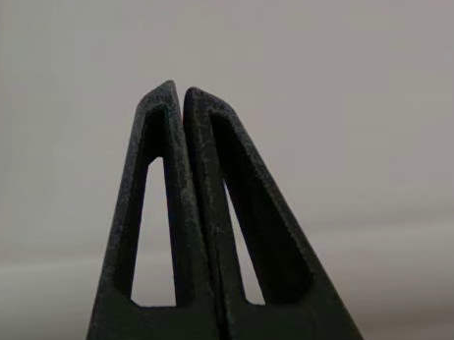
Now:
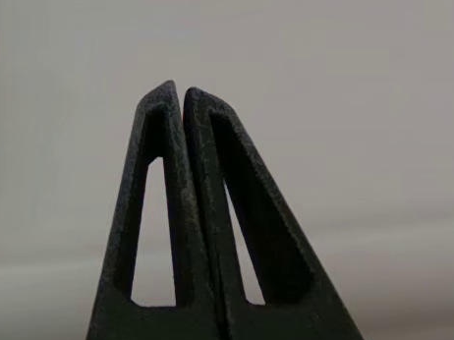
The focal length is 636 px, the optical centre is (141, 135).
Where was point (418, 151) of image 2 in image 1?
[417, 151]
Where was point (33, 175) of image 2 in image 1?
[35, 174]
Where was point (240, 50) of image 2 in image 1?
[240, 51]
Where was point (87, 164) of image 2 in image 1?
[88, 163]
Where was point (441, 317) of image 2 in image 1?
[440, 316]
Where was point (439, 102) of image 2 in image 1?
[438, 102]
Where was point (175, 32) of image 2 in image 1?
[175, 33]
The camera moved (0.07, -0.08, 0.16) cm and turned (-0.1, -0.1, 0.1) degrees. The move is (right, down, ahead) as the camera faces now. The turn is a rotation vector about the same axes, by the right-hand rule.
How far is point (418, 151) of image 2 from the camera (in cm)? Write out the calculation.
Same point in image 1: (417, 151)
Lens distortion: small
Corrected for the turn = (417, 151) rotated by (0.1, 0.1, -0.1) degrees = (418, 149)
Shift in y = 149 - 151 = -2 px, too small to triangulate
Depth by eye ≈ 27.4 cm
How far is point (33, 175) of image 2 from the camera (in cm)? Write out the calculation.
Same point in image 1: (35, 174)
Lens distortion: small
Corrected for the turn = (35, 174) rotated by (0.1, 0.1, -0.1) degrees = (36, 173)
Shift in x = 36 - 33 = 3 px, too small to triangulate
Depth by eye ≈ 26.8 cm
